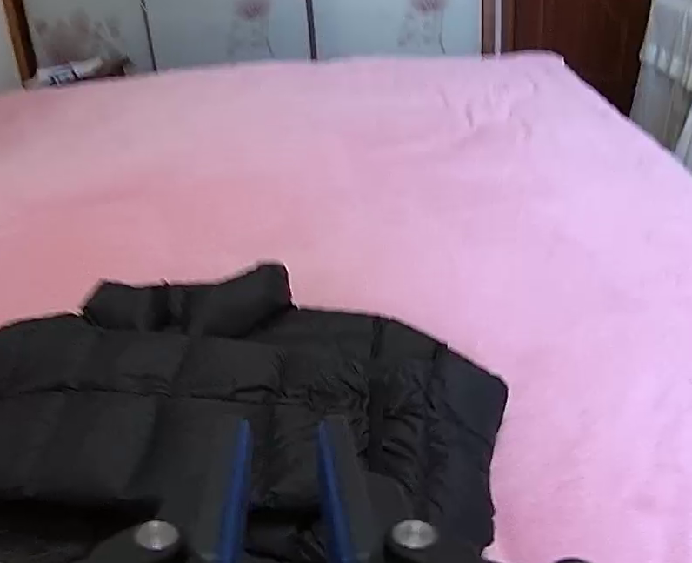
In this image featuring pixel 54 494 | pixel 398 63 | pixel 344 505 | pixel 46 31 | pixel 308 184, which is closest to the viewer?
pixel 344 505

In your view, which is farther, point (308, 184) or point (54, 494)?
point (308, 184)

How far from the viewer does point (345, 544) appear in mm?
78

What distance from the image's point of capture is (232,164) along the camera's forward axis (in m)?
0.839

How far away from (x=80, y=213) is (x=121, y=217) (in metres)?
0.081

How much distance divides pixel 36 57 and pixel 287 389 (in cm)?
245.6

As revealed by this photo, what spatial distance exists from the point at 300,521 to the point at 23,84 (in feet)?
8.222

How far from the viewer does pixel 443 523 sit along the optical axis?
0.293 metres

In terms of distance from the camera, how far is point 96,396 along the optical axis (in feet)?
1.122

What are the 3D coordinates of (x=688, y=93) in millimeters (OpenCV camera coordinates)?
(1066, -570, 1320)

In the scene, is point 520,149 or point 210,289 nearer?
point 210,289

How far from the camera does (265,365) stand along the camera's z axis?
1.263ft

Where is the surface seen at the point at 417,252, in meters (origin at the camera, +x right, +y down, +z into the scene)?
(0.082, -0.033, 0.608)

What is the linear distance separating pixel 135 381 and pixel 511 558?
0.969ft

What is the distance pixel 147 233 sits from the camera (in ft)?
2.209

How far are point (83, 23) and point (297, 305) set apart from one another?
7.100 feet

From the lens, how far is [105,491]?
0.277 metres

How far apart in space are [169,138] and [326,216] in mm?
462

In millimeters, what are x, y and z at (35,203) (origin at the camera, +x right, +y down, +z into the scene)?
(-517, -136, 780)

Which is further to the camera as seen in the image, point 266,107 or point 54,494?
point 266,107

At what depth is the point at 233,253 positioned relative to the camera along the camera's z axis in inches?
24.48

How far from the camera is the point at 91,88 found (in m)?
1.417

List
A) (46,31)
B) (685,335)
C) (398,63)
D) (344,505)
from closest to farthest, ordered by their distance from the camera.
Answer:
(344,505), (685,335), (398,63), (46,31)
